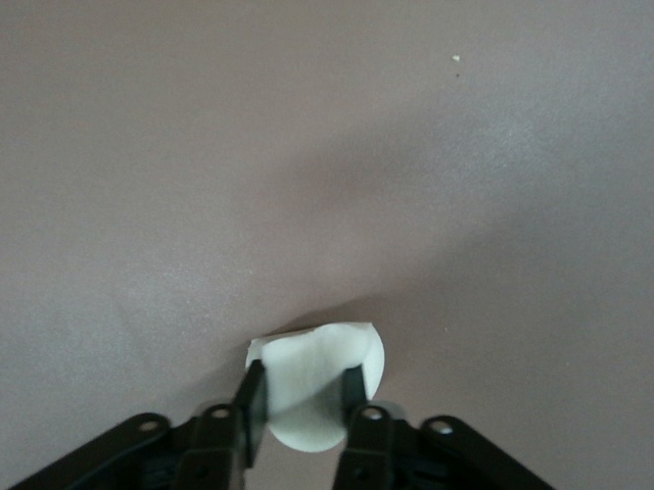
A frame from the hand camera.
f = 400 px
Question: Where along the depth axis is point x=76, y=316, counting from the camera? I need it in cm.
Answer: 17.4

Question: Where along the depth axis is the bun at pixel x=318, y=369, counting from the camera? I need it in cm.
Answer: 15.1

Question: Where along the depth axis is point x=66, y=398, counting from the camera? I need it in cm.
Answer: 17.5

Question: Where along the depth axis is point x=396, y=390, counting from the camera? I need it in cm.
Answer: 18.2

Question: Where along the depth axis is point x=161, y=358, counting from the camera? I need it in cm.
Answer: 17.7

